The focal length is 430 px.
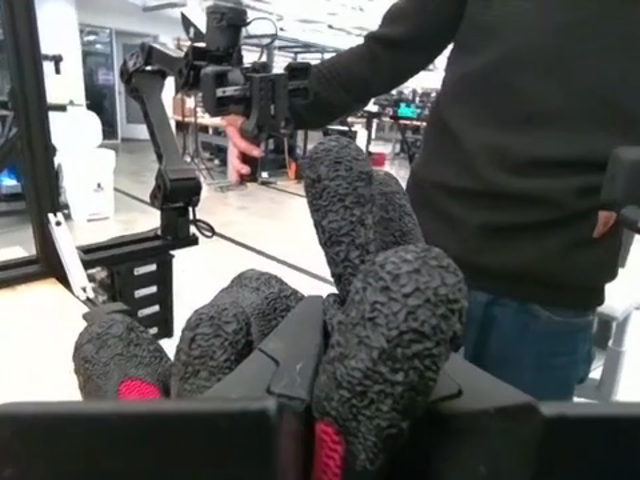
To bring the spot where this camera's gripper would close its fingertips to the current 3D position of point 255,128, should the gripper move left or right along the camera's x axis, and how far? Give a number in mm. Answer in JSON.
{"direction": "left", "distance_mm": 99}

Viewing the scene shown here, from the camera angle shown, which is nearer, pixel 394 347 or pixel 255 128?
pixel 394 347

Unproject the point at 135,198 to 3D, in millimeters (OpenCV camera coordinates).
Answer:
(-1951, -443, 4468)

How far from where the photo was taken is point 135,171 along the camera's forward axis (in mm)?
5114

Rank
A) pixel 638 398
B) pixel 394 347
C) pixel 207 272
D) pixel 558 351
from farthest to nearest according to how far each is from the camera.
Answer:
pixel 207 272
pixel 638 398
pixel 558 351
pixel 394 347

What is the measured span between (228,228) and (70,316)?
134.16 inches

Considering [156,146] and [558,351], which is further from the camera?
[156,146]

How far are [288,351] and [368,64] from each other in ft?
2.229

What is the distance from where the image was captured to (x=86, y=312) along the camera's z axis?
0.593 m

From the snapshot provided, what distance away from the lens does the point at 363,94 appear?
702mm

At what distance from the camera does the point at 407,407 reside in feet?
0.208

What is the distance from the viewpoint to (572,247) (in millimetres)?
609

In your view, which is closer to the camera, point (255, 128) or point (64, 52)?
point (255, 128)

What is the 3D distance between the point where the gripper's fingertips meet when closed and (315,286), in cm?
280.9

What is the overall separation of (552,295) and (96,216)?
393.0cm

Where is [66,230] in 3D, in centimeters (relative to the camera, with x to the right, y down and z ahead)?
(-40.8, -1.6, 67.3)

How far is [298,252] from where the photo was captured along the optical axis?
3.469m

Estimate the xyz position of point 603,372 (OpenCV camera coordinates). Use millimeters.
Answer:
(728, 342, 1128)

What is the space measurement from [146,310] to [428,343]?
862mm

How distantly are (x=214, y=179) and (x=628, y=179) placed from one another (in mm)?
5733

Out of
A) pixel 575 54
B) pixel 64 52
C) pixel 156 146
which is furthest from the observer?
pixel 64 52

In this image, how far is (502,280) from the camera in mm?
650

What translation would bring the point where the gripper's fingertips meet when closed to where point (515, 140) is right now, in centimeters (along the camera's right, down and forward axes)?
(26.2, -15.7, 49.4)

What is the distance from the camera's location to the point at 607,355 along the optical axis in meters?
1.102

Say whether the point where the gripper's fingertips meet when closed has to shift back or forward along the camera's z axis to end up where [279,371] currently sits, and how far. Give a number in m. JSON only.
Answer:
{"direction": "back", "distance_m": 0.043}

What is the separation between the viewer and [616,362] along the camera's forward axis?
1.107 metres

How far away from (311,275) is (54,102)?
278.6 centimetres
